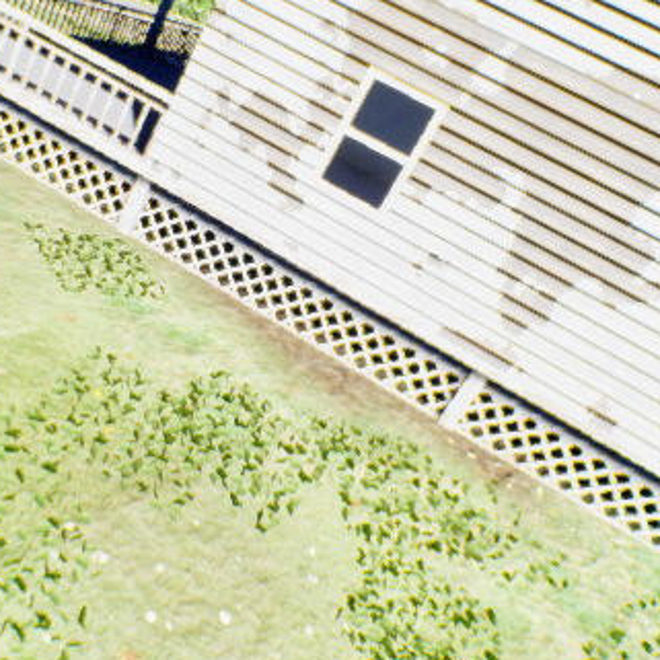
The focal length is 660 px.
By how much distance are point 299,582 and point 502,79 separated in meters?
5.65

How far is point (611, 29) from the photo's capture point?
23.5 ft

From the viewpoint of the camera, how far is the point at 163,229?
9.66m

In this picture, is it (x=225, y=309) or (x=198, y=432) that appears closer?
(x=198, y=432)

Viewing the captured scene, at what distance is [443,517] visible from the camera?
23.1 ft

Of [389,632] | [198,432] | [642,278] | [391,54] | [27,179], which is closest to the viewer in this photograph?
[389,632]

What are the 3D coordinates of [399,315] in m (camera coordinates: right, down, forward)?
(0.82, -0.25, 8.50)

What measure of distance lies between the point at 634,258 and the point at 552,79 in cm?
222

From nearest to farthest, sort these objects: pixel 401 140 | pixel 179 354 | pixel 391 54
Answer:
pixel 179 354
pixel 391 54
pixel 401 140

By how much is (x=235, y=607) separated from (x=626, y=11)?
6.89 metres

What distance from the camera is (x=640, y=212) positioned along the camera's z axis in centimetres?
779

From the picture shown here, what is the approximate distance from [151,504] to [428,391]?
4720mm

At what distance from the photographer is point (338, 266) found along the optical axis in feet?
27.9

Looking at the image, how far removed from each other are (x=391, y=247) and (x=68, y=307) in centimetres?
396

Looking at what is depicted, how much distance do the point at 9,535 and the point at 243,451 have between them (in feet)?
7.62

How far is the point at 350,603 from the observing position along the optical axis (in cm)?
539

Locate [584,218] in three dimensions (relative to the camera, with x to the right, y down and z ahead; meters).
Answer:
(2.85, -1.34, 7.89)

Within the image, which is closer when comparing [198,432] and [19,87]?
[198,432]

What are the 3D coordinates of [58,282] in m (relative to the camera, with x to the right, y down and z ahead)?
(-2.98, -0.53, 6.87)

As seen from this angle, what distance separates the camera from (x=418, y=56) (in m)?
7.49

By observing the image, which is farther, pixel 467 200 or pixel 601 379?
pixel 601 379

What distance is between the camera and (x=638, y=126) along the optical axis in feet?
24.5

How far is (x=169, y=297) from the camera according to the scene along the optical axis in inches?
314
